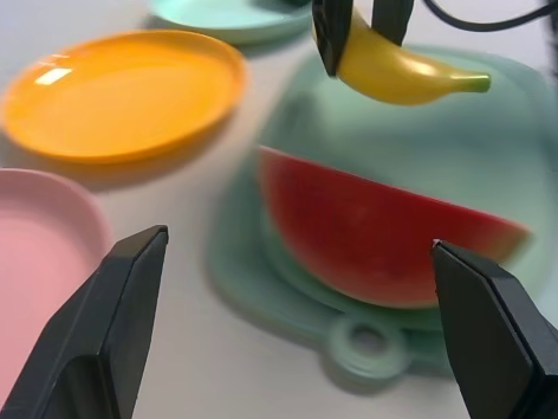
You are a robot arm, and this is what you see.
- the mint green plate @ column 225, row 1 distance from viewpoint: 54.7 centimeters.
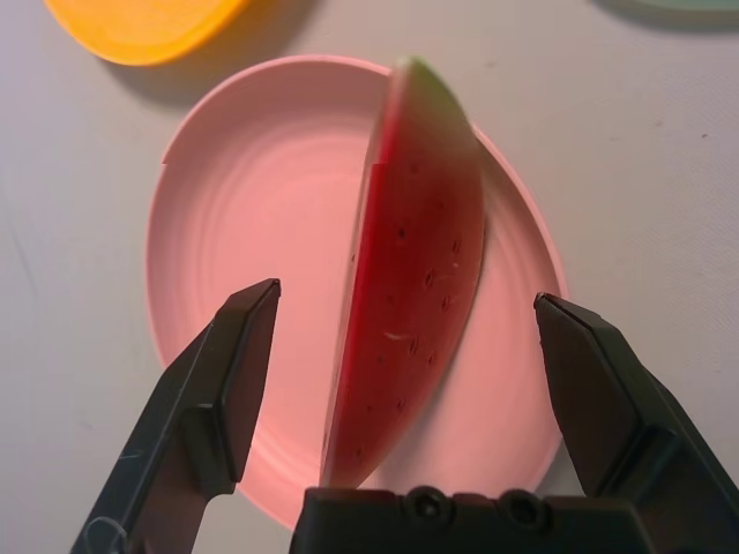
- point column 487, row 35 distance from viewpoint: 14.9 centimeters.
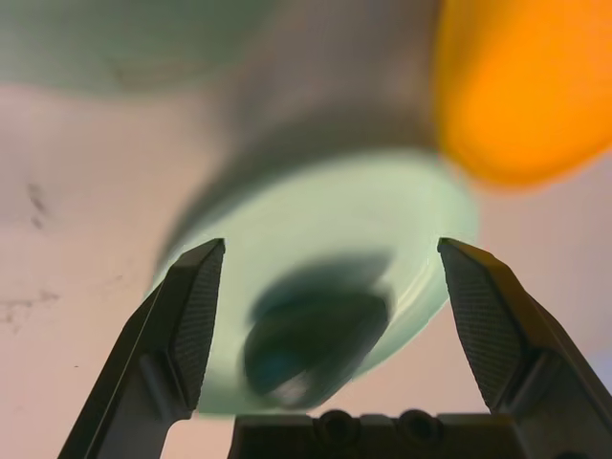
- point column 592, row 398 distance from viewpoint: 6.7 centimeters.
